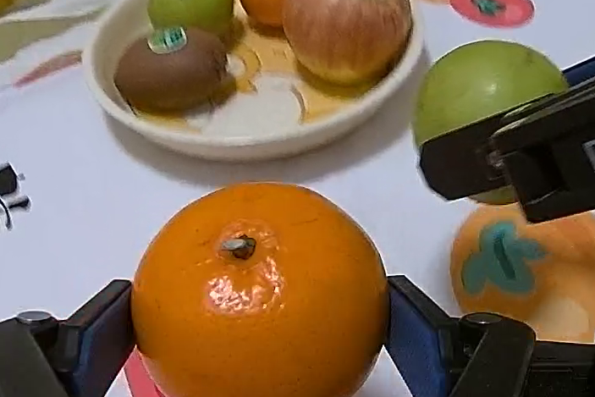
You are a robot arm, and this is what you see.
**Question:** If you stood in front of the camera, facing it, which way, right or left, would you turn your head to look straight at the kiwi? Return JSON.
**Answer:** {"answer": "right"}

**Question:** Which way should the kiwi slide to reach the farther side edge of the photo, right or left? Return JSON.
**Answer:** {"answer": "right"}

